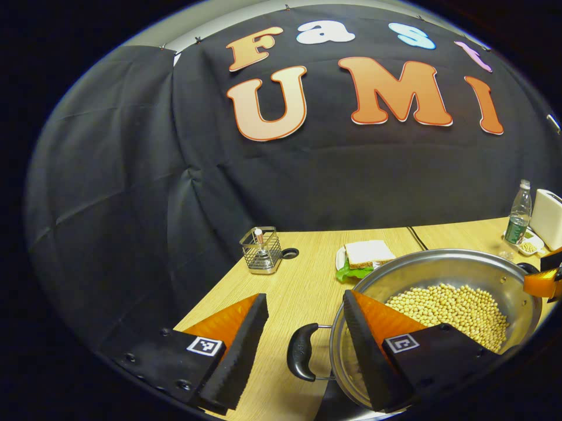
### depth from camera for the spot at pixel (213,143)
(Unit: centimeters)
71.4 centimeters, roughly.

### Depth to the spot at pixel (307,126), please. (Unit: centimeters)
Roughly 56.4 centimeters.

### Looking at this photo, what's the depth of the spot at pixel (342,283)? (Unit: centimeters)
Looks like 37.7 centimeters.

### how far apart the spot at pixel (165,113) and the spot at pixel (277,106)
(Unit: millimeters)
Estimated: 537 millimeters.

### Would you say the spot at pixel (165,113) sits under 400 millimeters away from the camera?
No

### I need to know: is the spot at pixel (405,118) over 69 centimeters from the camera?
No

